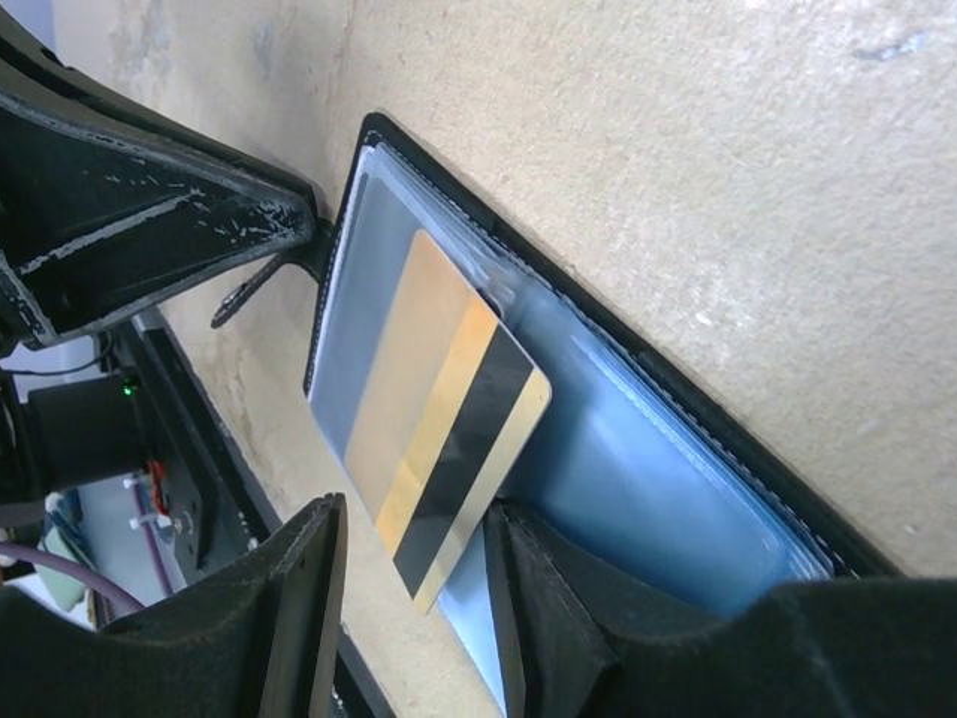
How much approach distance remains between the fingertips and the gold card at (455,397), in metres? 0.013 metres
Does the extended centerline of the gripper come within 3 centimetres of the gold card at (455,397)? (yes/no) Yes
